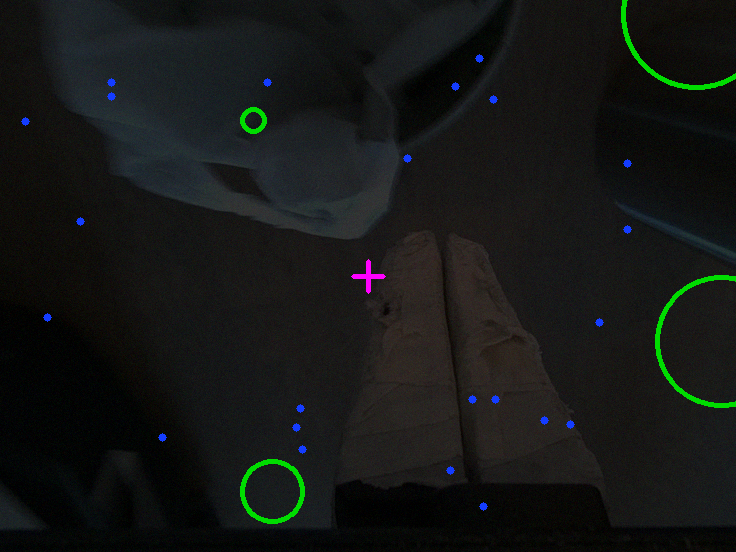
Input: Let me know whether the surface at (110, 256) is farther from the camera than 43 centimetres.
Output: yep
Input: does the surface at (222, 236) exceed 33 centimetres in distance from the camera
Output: yep
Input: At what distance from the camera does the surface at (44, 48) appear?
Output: 50.4 centimetres
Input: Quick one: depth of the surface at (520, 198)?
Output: 57.6 centimetres
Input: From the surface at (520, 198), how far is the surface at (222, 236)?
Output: 35.5 centimetres
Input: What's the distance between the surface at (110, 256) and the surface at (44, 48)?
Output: 22.6 centimetres
